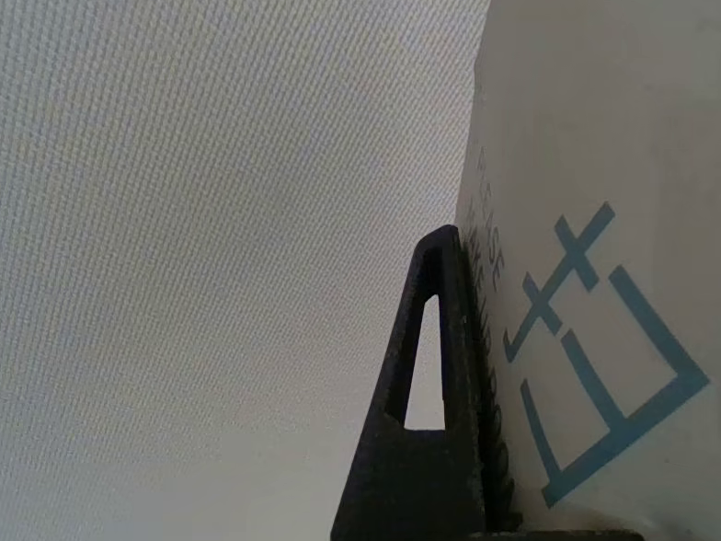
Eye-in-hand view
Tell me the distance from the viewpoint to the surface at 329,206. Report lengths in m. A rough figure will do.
0.17 m
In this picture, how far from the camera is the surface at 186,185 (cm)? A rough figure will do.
15 cm
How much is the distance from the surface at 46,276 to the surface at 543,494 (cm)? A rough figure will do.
13 cm
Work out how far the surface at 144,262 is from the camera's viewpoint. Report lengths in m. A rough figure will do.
0.16 m
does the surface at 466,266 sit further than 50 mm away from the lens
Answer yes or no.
Yes
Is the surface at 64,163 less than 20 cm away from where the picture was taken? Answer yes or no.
Yes
